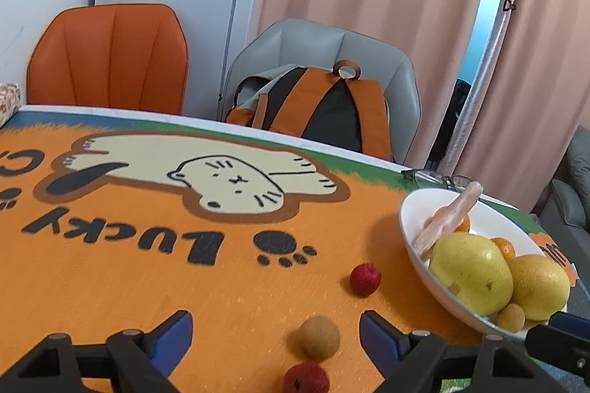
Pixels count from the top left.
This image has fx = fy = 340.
[request] left or right: which way does the bowl at x=420, y=204 go to reach the small red fruit at x=307, y=384?
[reply] Left.
[request] Horizontally, relative to the bowl at x=420, y=204, is the backpack at x=324, y=106 left or right in the picture?
[reply] Left.
[request] If the small red fruit at x=307, y=384 stays put, does the bowl at x=420, y=204 need a nudge closer to the camera or farther from the camera to meet it?
[reply] Closer.
[request] Direction check: does moving the tan round fruit at x=319, y=333 to the bowl at x=420, y=204 mean going left or right in the image?
[reply] Right.
[request] How does the small red fruit at x=307, y=384 compare with the backpack at x=324, y=106 in distance from the camera? Answer closer or farther.
[reply] Closer.
[request] Is the tan round fruit at x=319, y=333 narrow enough to fit between the fingers when they open to 1.3 centimetres? Write 1 for yes and 0 for no.
[reply] 0
[request] The small red fruit at x=307, y=384 won't move. To reach it, does the bowl at x=420, y=204 go up or down in the image?
[reply] Down.
[request] To land on the tan round fruit at x=319, y=333, should the backpack at x=324, y=106 move up or down on screen?
[reply] Down.
